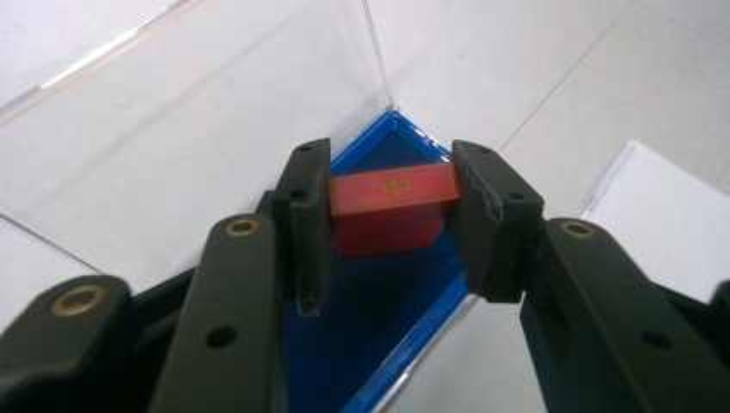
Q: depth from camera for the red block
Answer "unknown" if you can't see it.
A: 3.9 inches
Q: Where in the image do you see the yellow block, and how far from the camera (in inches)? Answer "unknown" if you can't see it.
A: unknown
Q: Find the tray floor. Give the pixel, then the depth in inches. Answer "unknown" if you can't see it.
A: <379, 302>, 5.9 inches
